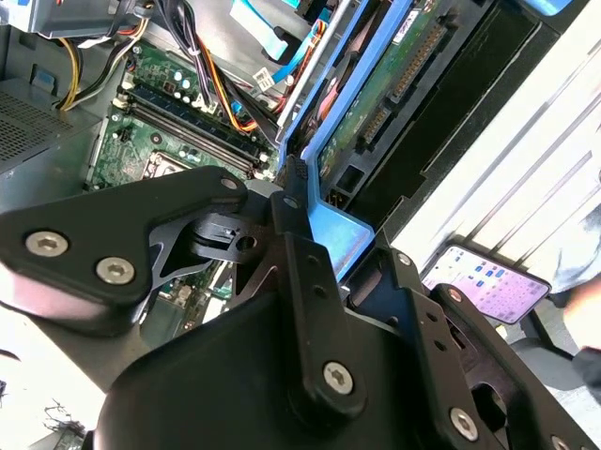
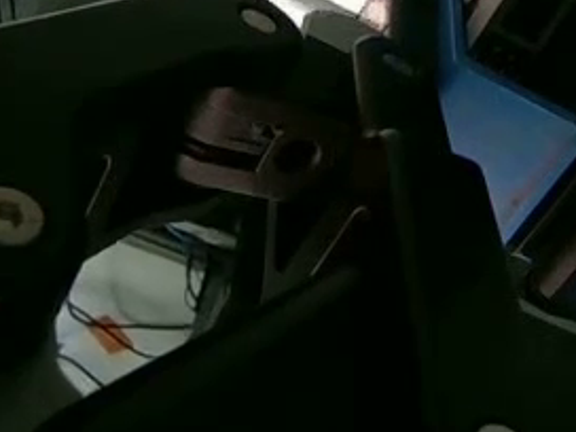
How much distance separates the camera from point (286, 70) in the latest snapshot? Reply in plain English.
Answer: The estimated depth of point (286, 70) in the latest snapshot from the camera is 108 mm.
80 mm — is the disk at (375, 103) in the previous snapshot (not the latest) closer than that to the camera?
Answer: no
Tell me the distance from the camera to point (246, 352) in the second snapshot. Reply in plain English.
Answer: The photo places point (246, 352) in the second snapshot at a depth of 73 mm.
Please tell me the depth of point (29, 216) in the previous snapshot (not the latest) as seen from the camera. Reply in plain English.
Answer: The photo places point (29, 216) in the previous snapshot (not the latest) at a depth of 68 mm.
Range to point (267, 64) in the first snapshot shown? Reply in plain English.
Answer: From the lens, point (267, 64) in the first snapshot shown is about 359 mm away.
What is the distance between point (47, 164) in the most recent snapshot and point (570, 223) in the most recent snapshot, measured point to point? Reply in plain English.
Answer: The segment joining point (47, 164) in the most recent snapshot and point (570, 223) in the most recent snapshot has a length of 80 mm.
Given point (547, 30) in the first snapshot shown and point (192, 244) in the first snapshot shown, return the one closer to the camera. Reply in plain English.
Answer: Checking point (547, 30) in the first snapshot shown against point (192, 244) in the first snapshot shown, the one with less depth is point (192, 244) in the first snapshot shown.
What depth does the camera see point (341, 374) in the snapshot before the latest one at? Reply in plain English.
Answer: Seen from the camera, point (341, 374) in the snapshot before the latest one lies at a depth of 64 mm.
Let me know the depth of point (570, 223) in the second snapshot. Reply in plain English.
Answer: Point (570, 223) in the second snapshot lies at roughly 125 mm from the camera.
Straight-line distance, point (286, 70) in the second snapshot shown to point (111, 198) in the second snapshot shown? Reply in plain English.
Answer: The distance separating point (286, 70) in the second snapshot shown and point (111, 198) in the second snapshot shown is roughly 27 mm.
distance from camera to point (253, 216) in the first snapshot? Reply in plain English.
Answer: In camera coordinates, point (253, 216) in the first snapshot has a depth of 109 mm.
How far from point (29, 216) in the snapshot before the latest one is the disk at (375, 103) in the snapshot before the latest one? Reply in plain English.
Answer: The distance separating the disk at (375, 103) in the snapshot before the latest one and point (29, 216) in the snapshot before the latest one is roughly 105 mm.
